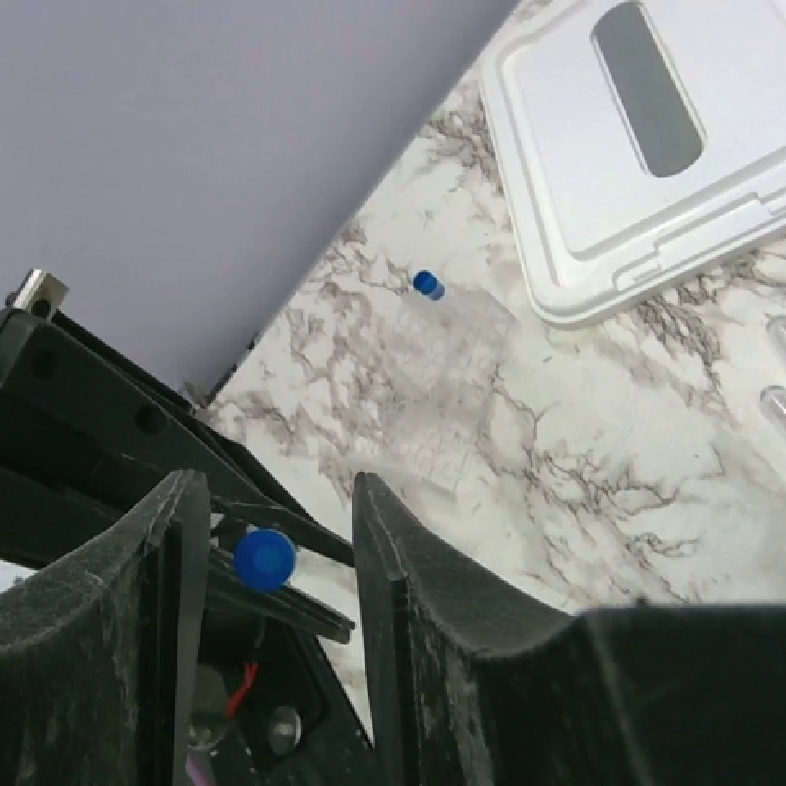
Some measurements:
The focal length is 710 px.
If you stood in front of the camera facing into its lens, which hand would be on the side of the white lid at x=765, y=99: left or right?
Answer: left
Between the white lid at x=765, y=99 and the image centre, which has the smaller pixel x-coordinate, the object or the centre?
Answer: the centre
